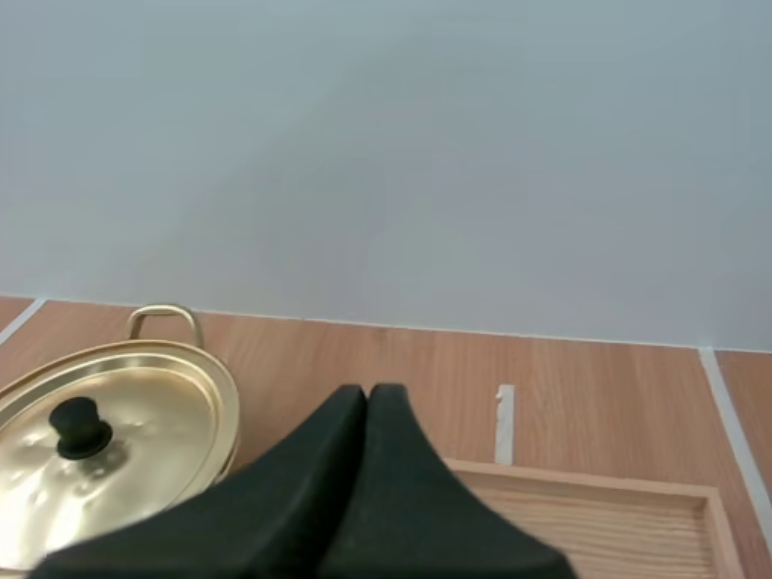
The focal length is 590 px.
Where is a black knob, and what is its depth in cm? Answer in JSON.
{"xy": [82, 426], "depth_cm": 30.8}
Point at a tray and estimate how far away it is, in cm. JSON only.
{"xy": [599, 483], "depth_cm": 35.5}
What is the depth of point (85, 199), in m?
0.479
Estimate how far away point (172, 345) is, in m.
0.390
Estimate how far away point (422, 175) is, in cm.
42.2
